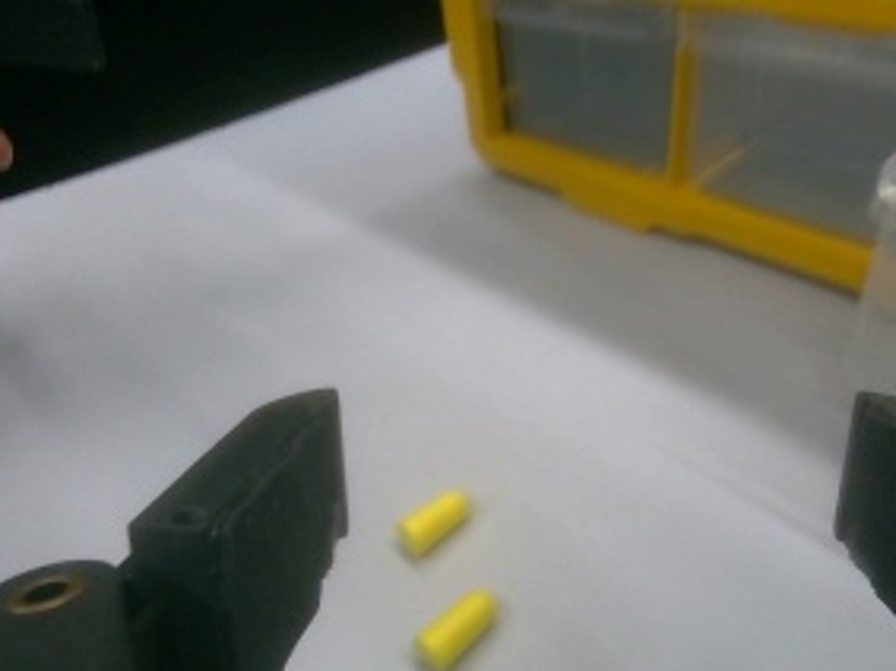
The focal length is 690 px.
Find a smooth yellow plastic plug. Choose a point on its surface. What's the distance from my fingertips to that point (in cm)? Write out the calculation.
Where the fingertips would meet: at (582, 419), depth ≈ 11.2 cm
Smooth yellow plastic plug: at (451, 634), depth ≈ 18.4 cm
Forward = object depth - fingertip depth = 18.4 - 11.2 = 7.2 cm
Right of the fingertips ≈ -2.9 cm
Down from the fingertips ≈ 6.2 cm
Distance = √(forward² + right² + down²) = √(7.2² + (-2.9)² + 6.2²) = 9.9 cm
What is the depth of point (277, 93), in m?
0.546
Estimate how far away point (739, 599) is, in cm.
19.9
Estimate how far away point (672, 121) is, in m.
0.315
